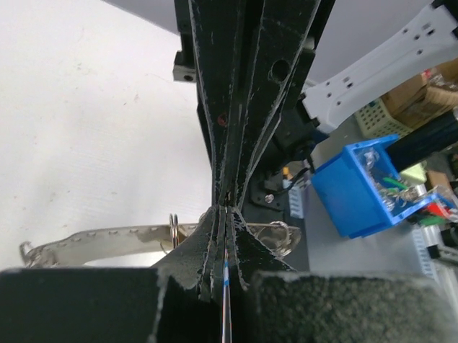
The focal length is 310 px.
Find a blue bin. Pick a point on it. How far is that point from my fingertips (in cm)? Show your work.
Where the fingertips would meet: at (225, 214), depth ≈ 14.9 cm
Blue bin: at (361, 216), depth ≈ 54.8 cm
Ahead = object depth - fingertip depth = 54.8 - 14.9 = 39.9 cm
Right of the fingertips ≈ 23.5 cm
Down from the fingertips ≈ 5.4 cm
Straight-line distance = sqrt(ahead^2 + right^2 + down^2) = sqrt(39.9^2 + 23.5^2 + 5.4^2) = 46.6 cm
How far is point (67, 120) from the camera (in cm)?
42.8
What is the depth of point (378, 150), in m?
0.68
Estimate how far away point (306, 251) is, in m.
0.53
